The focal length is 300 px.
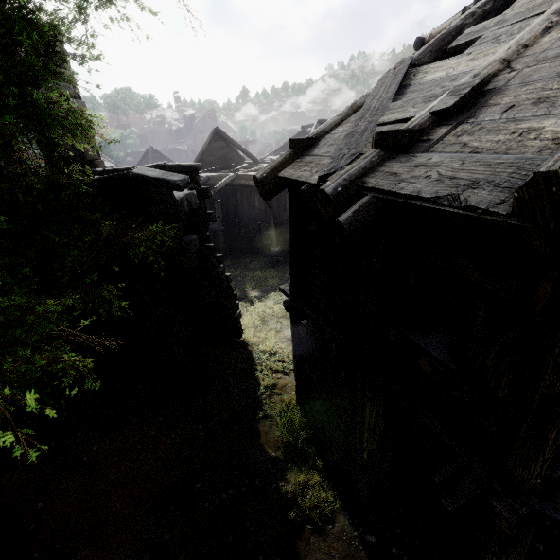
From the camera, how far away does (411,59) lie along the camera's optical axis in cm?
537

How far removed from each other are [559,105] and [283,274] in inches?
669

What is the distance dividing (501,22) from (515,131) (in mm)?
3728

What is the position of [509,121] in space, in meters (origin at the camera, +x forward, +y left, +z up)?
(2.67, -2.03, 1.41)

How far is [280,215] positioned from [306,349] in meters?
15.4

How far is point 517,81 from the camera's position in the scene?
307 centimetres

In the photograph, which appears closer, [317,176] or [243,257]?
[317,176]

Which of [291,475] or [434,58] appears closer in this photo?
[434,58]

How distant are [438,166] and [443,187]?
39cm

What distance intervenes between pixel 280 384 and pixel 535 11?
995cm

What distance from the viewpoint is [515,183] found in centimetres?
205

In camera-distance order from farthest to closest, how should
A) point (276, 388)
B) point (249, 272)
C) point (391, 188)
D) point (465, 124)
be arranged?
point (249, 272)
point (276, 388)
point (465, 124)
point (391, 188)

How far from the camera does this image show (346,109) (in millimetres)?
5649

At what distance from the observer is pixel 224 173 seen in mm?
22411

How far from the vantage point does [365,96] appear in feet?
18.6

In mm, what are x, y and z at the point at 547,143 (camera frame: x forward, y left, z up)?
(2205, -1964, 1008)

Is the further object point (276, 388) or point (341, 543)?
point (276, 388)

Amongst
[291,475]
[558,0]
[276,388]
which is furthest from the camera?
[276,388]

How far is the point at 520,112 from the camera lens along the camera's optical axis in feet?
8.76

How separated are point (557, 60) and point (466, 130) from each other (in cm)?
109

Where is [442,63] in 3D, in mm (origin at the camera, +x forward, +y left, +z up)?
(4803, -2577, 3442)

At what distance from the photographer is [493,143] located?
2.58 metres

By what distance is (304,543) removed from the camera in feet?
19.1
